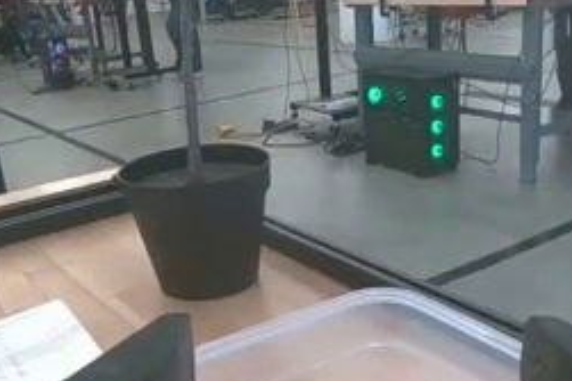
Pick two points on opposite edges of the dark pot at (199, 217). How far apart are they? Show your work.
True size ≈ 9.6 cm
Edges: (140, 230), (262, 215)
Size in pixels = sqrt((262 - 140)^2 + (230 - 215)^2) = 123 px
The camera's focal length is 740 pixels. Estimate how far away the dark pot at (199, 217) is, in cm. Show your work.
Distance from the camera = focal length * true size / size in pixels = 740 * 9.6 / 123 = 57.8 cm
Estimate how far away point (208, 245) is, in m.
0.56
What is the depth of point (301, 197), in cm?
381.7
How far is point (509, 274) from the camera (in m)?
2.79
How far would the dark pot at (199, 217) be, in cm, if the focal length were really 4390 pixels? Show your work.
Distance from the camera = focal length * true size / size in pixels = 4390 * 9.6 / 123 = 342.6 cm
